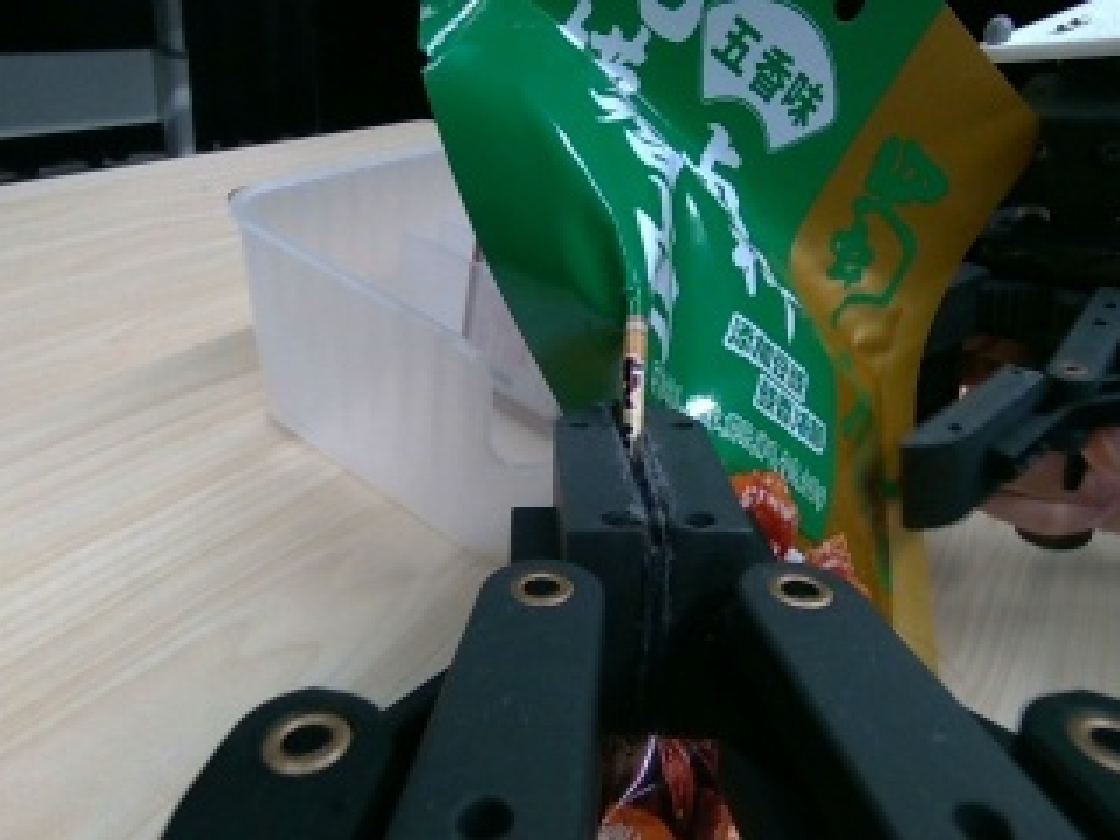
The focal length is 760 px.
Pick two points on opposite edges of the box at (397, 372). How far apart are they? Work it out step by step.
Physical size ~ 15.4 cm
Endpoints: (310, 178), (478, 551)
Size in pixels = sqrt((478 - 310)**2 + (551 - 178)**2) = 409 px
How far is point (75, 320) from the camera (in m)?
0.337
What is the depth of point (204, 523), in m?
0.259
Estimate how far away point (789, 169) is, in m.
0.165
